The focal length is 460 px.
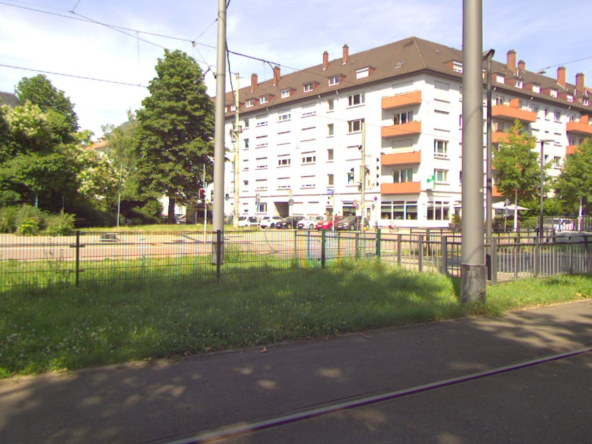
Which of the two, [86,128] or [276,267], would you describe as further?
[86,128]

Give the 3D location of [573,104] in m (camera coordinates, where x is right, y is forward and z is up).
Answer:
(36.24, 62.95, 14.85)

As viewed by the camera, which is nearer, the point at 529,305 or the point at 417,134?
the point at 529,305

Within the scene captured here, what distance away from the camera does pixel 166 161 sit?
39691mm

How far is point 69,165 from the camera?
30.5 metres

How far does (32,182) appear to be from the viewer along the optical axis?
28505 mm

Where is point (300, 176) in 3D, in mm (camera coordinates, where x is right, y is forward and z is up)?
(539, 57322, 5477)

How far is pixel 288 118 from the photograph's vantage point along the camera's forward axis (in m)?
58.4

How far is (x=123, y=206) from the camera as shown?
41.6m

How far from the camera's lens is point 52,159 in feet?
92.3

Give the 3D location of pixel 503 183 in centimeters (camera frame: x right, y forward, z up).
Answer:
(1693, 3907, 304)

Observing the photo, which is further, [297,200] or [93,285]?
[297,200]

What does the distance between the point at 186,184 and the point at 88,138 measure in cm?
1011

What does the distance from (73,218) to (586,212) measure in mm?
57376

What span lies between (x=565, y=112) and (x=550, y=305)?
64929 mm

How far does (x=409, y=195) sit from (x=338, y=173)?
925 centimetres

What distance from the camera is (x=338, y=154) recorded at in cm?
5315

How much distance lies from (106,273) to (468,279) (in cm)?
673

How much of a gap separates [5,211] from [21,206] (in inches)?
144

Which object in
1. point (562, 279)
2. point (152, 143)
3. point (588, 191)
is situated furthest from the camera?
point (588, 191)

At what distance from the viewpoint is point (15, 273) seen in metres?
8.67

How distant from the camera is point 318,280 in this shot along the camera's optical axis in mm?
8879

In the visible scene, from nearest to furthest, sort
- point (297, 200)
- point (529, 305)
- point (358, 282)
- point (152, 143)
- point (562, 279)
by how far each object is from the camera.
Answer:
point (529, 305)
point (358, 282)
point (562, 279)
point (152, 143)
point (297, 200)
